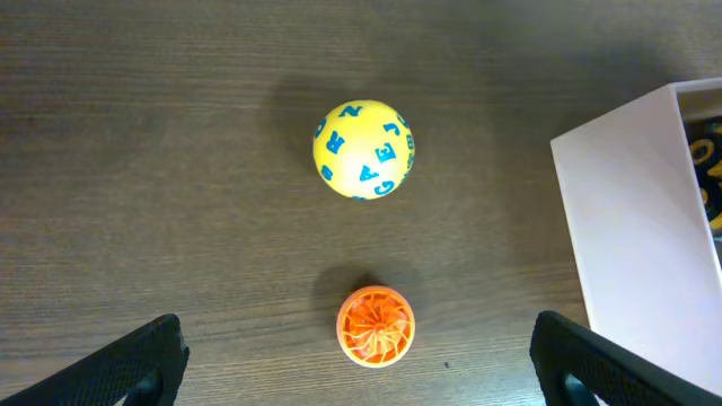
Input: For my lab report, what is the width of the yellow ball?
A: 2.9 cm
B: 6.3 cm
Output: B
Input: Looking at the picture, what's the actual width of the orange disc?
A: 5.2 cm
B: 10.8 cm
C: 22.6 cm
Output: A
Input: What's the z-distance of the orange disc from the camera?
A: 40.1 cm
B: 23.6 cm
C: 13.9 cm
D: 8.2 cm
Output: B
